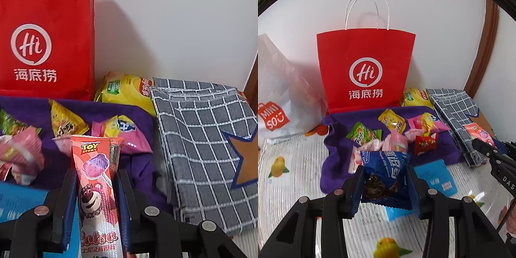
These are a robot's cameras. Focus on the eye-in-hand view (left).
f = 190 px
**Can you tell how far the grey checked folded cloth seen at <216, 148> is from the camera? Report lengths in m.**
0.34

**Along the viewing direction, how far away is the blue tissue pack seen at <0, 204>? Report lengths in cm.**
17

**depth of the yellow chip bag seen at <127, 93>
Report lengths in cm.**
40

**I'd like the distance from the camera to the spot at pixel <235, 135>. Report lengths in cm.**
37

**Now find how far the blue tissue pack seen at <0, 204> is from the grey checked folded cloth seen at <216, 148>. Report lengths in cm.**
37

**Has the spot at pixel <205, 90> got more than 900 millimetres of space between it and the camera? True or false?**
false

